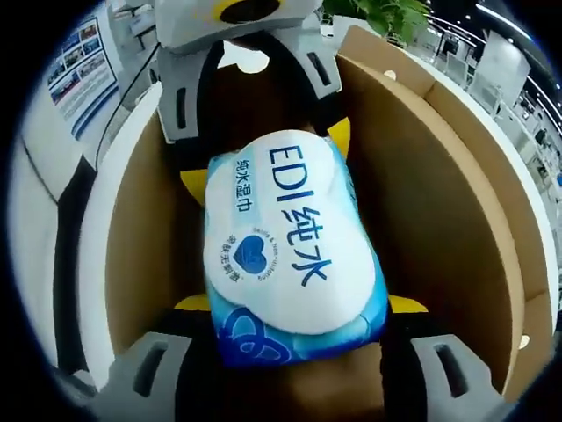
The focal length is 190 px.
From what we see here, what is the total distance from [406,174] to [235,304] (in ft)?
0.369

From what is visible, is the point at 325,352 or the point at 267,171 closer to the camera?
the point at 325,352

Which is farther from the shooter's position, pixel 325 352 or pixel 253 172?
pixel 253 172

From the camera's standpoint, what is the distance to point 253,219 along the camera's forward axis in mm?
85

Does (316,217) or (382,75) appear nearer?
(316,217)

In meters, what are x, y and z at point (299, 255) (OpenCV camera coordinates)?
(0.002, 0.017, 0.075)

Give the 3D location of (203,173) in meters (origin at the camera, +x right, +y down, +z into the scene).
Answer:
(-0.060, -0.027, 0.109)

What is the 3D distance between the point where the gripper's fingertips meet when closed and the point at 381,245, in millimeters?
64

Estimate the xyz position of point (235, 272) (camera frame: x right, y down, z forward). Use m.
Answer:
(-0.025, 0.025, 0.074)

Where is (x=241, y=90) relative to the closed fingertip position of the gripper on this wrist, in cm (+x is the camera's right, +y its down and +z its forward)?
(-5.8, -16.5, 0.5)

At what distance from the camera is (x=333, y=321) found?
0.063m

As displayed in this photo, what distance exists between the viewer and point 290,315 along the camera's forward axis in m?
0.065

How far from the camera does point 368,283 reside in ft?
0.232

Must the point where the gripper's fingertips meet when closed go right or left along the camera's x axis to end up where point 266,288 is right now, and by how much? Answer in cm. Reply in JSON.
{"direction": "left", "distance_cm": 2.3}

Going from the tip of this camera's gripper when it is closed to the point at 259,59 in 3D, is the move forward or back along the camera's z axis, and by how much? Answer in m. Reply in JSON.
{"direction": "forward", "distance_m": 0.212}

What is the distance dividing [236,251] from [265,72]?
0.476 feet

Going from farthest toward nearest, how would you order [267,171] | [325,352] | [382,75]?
1. [382,75]
2. [267,171]
3. [325,352]

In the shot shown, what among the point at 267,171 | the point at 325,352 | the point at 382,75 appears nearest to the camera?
the point at 325,352

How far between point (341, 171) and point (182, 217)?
0.112 meters

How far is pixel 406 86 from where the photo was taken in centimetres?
15.7

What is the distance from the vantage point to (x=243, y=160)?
102 mm

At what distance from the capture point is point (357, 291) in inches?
2.70

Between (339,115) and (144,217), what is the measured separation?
13.9 cm

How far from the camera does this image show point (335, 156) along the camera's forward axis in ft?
0.347

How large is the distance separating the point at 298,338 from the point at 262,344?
0.050 ft

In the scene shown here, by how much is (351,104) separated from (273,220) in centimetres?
11.8

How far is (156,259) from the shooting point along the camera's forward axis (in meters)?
0.079
